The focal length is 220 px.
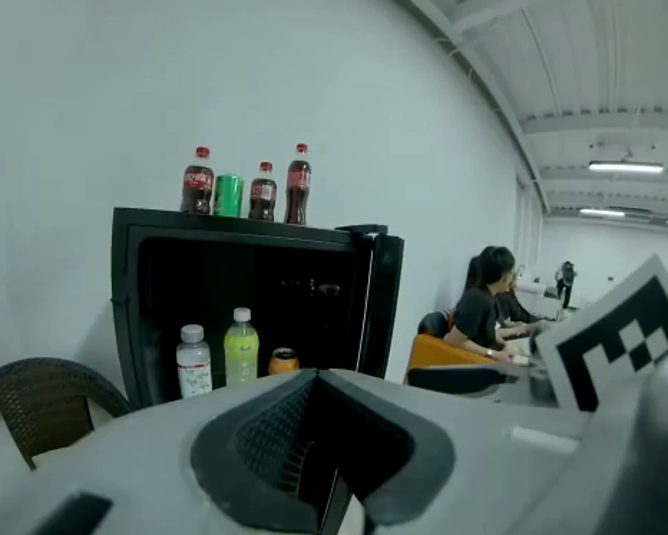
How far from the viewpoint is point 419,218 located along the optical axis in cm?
115.6

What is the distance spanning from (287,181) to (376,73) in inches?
35.13

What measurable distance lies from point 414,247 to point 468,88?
1.761 m

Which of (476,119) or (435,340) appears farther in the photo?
(476,119)

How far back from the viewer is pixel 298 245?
0.310 metres

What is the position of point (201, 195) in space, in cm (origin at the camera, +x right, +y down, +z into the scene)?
(-26.5, -14.6, 37.9)

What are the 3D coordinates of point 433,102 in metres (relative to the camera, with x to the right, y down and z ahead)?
(0.671, -1.077, 1.163)

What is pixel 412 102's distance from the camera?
1040 mm

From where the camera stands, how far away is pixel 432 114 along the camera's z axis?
115.9cm

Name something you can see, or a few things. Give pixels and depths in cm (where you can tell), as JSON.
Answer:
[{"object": "chair", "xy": [7, 405]}, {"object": "cola bottles", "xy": [261, 188], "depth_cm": 45.5}, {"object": "open fridge", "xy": [317, 310], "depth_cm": 42.6}]

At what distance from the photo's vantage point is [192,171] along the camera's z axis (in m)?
0.361

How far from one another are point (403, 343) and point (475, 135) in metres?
1.834

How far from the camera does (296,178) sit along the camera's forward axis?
0.523 meters

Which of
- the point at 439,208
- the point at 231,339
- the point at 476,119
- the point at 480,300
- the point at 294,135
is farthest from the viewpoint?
the point at 476,119

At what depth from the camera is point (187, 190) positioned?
362mm

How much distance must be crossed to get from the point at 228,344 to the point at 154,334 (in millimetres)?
136

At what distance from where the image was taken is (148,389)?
8.57 inches

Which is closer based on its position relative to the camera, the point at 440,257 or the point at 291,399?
the point at 291,399
